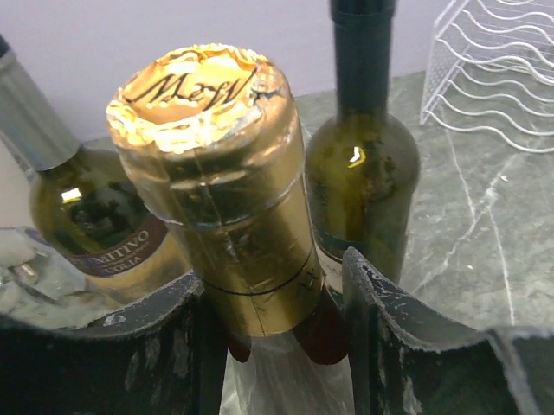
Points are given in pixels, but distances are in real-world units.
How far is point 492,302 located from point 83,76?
58.7cm

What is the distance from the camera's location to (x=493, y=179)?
43.5 cm

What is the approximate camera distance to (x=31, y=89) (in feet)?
0.634

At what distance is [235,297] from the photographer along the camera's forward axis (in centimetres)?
8.6

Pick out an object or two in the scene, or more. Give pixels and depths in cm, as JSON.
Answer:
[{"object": "gold-foil wine bottle", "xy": [209, 164], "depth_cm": 5.4}]

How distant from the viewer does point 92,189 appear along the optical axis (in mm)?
230

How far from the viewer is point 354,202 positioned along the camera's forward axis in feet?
0.719

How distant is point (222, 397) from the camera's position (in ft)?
1.074

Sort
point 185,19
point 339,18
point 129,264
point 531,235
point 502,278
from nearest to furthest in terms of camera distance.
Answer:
point 339,18 < point 129,264 < point 502,278 < point 531,235 < point 185,19

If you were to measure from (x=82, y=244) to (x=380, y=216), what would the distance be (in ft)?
0.604

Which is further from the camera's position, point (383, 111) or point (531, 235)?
point (531, 235)

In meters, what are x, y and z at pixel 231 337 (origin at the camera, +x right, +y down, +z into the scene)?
(-0.014, 0.040, 0.116)

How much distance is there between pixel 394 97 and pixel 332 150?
406 millimetres

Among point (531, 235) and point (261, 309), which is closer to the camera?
point (261, 309)

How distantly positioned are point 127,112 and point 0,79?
16.9 cm

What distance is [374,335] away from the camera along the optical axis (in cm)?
8.1

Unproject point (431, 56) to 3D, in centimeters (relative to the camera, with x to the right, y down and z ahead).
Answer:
(23.0, -22.4, 53.6)

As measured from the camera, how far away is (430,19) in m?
0.537
